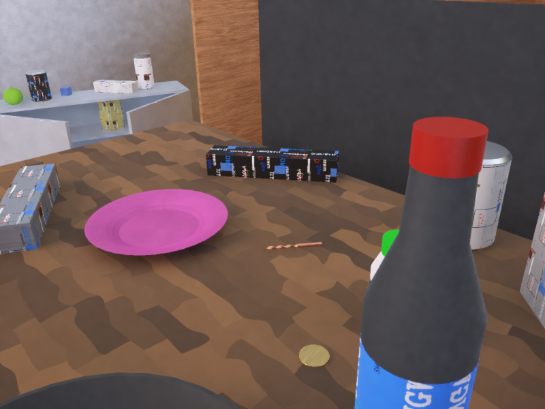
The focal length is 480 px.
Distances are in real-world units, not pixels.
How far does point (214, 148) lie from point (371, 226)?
0.294 m

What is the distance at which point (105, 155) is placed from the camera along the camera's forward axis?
851 millimetres

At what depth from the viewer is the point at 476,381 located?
0.377 meters

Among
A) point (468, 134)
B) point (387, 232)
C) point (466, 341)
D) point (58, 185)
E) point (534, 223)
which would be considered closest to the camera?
point (468, 134)

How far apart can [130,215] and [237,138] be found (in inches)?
13.66

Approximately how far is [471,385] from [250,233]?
0.376 m

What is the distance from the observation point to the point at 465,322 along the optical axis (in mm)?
219

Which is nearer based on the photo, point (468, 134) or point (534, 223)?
point (468, 134)

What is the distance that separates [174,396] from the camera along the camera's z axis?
1.059 feet

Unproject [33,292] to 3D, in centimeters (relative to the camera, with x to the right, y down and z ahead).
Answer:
(-24.3, 9.0, 49.1)

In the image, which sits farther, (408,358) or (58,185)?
(58,185)

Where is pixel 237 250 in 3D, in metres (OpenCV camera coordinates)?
(-0.040, 0.053, 0.557)

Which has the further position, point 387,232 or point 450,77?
point 450,77

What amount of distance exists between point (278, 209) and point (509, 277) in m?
0.287

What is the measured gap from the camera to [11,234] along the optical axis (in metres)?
0.551

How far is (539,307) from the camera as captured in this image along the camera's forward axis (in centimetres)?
43.7

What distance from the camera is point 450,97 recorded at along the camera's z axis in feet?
2.661

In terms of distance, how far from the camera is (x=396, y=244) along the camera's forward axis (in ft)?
0.752

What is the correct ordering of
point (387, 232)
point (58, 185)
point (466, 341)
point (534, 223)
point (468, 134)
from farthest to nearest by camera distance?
point (534, 223) > point (58, 185) > point (387, 232) > point (466, 341) > point (468, 134)

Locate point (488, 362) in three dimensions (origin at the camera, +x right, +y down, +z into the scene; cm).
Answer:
(17.6, 12.9, 39.5)

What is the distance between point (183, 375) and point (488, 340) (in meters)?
0.260

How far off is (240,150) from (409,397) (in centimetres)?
56.0

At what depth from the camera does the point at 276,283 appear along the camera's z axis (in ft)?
1.635
